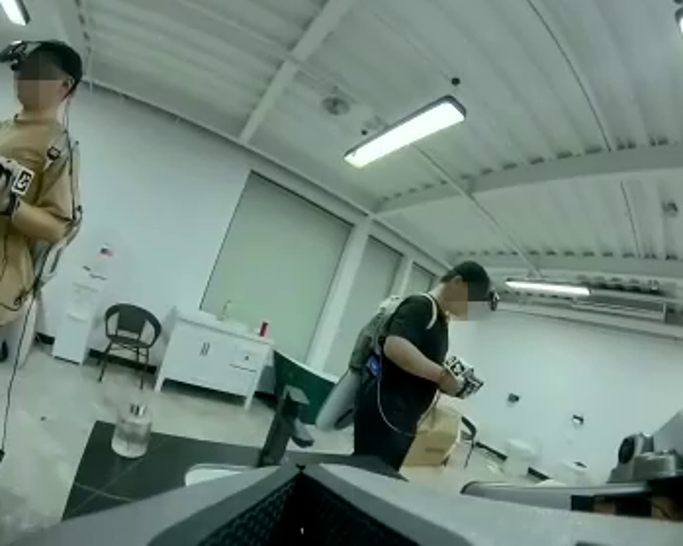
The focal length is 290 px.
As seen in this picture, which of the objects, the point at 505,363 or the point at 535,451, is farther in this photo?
the point at 505,363

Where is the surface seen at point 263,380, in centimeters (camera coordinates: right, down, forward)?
(-91.8, 126.4, 323.5)

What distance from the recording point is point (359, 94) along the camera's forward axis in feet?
7.380

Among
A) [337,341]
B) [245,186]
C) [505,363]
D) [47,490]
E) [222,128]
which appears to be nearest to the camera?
[47,490]

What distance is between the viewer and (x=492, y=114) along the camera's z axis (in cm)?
199.9

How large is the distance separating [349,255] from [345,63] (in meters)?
2.367

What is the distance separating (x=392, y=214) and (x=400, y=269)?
110.1 cm

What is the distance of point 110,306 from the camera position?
7.986 feet

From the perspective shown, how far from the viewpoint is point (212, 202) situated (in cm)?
306.0

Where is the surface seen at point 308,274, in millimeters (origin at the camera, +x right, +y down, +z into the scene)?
(-421, 20, 3758)

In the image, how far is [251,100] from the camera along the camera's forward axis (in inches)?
102.76

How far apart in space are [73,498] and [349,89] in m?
2.678

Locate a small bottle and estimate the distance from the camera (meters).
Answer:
[132,425], 0.386 meters

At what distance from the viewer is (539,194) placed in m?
2.606

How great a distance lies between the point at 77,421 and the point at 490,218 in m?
3.916

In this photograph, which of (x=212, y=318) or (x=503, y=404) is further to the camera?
(x=503, y=404)

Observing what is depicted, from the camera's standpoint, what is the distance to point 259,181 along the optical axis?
341.0 centimetres

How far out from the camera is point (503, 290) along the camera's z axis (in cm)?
535.2
